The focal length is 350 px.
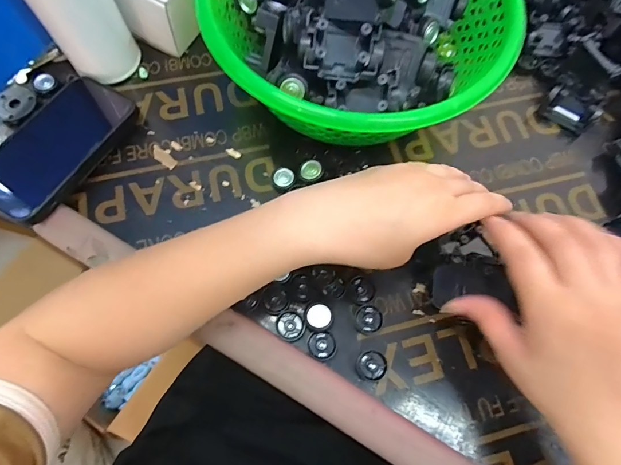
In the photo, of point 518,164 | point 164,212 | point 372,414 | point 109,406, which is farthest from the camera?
point 109,406

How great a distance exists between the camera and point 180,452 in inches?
13.50

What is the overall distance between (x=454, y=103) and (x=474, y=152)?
119 millimetres

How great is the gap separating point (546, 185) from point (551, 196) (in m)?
0.013

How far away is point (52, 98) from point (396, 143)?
0.338 m

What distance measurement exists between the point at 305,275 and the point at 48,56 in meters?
0.346

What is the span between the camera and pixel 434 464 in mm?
249

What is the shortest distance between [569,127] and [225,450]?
47.9 centimetres

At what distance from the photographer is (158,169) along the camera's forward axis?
33.7cm

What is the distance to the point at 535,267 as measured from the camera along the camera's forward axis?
210mm

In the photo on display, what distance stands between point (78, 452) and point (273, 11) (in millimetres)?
854

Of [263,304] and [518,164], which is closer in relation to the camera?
[263,304]

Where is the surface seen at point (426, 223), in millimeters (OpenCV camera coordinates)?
(74, -5, 225)

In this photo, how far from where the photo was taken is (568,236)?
0.213m

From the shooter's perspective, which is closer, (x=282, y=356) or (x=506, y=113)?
(x=282, y=356)

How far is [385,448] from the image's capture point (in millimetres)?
248

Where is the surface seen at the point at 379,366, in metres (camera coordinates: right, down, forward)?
(0.055, 0.108, 0.274)

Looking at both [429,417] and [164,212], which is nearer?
[429,417]

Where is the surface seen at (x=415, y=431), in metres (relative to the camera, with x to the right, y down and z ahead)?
(0.082, 0.155, 0.263)

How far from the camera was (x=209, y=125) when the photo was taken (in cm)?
35.7

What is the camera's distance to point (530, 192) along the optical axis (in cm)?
34.4

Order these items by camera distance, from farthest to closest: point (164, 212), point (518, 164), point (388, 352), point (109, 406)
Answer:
point (109, 406), point (518, 164), point (164, 212), point (388, 352)

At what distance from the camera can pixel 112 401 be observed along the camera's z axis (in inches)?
31.59
